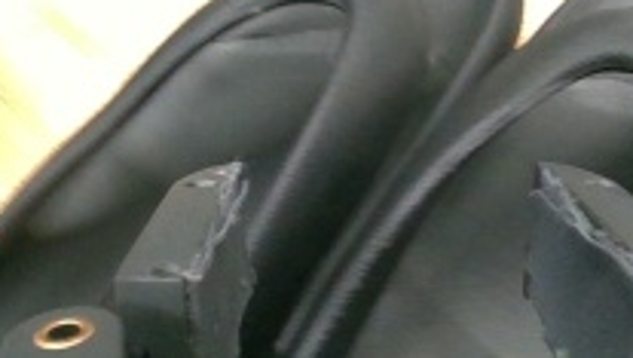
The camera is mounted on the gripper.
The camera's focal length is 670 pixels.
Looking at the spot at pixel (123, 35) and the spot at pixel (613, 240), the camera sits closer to the spot at pixel (613, 240).
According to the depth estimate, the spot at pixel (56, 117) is 26.2 cm from the camera.
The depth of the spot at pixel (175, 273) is 7.2 cm.
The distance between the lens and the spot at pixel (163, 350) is 7.1 cm.
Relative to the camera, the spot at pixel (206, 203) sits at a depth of 8.9 cm.
